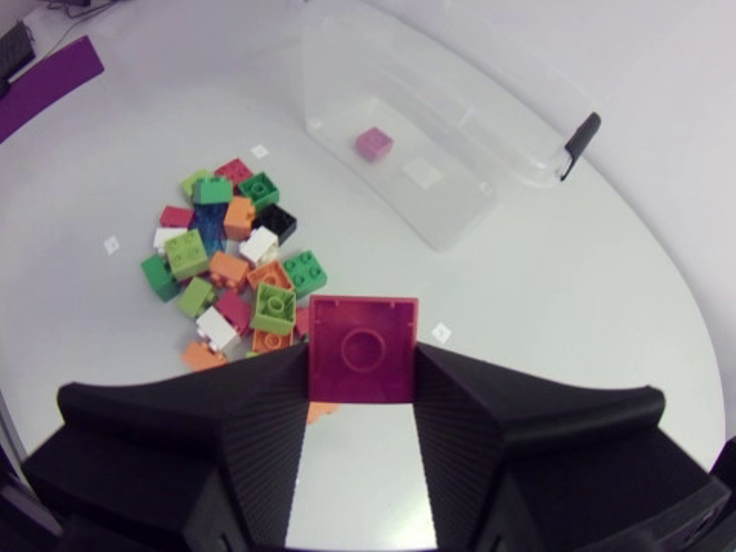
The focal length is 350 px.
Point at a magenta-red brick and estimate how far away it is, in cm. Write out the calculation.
Location: (361, 351)
Edges: (360, 404), (363, 296)
Apparent span = √((363 − 360)² + (404 − 296)²) = 108 px
Actual span ≈ 3.3 cm
Distance = focal length × actual span / apparent span = 350 × 3.3 / 108 = 10.7 cm
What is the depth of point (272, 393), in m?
0.063
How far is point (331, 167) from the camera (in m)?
0.389
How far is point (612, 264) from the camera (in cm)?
42.0
